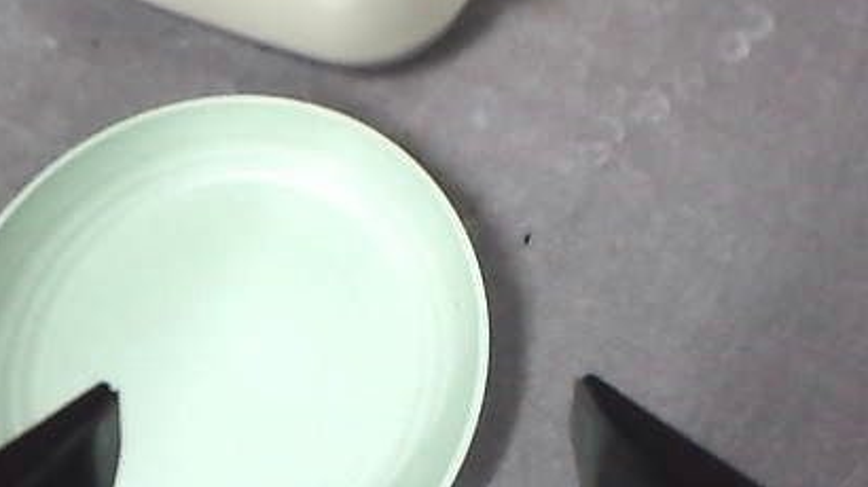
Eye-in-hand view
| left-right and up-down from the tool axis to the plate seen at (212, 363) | left by 5 centimetres and down by 12 centimetres |
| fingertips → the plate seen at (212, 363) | 24 centimetres |
